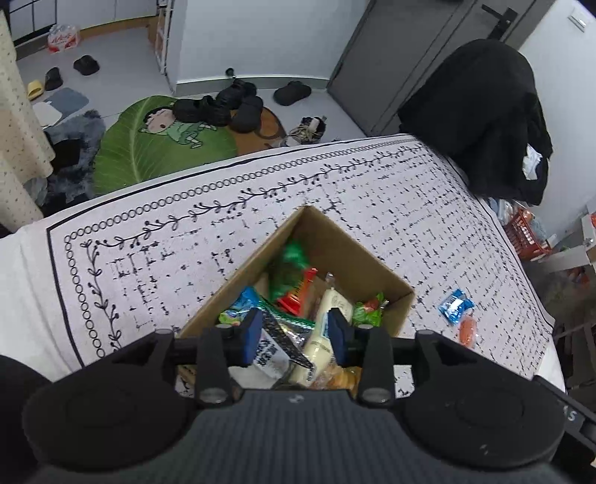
Give me the depth of the green packet seen at x=289, y=270. No need to be exact.
0.30m
depth check: the blue packet seen at x=455, y=306 beyond the black coat seen at x=484, y=112?
No
I want to know how far pixel x=383, y=360 is from the camera. No need to be exact.
0.08m
